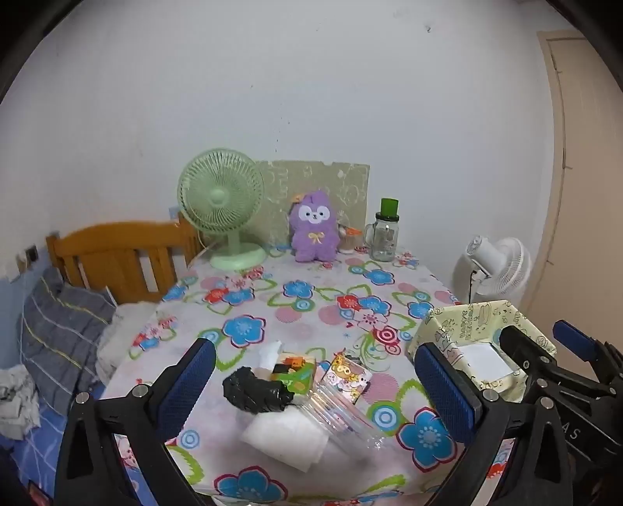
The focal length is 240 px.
Which of the white floor fan or the cartoon tissue packet at (347, 376) would come nearer the other if slid leftward in the camera's view?
(a) the cartoon tissue packet
(b) the white floor fan
Answer:
(b)
Starting at the middle of the photo, does the path to the white floor fan head away from or towards the right border?
(a) towards
(b) away from
Answer:
(a)
If a grayscale depth render shows close things white and distant things black, which would be blacker, the cartoon tissue packet at (347, 376) or the white floor fan?
(a) the cartoon tissue packet
(b) the white floor fan
Answer:
(b)
Would the green lid need a longer hook than the cartoon tissue packet at (347, 376) to pull it in to the camera?
(a) no
(b) yes
Answer:
(b)
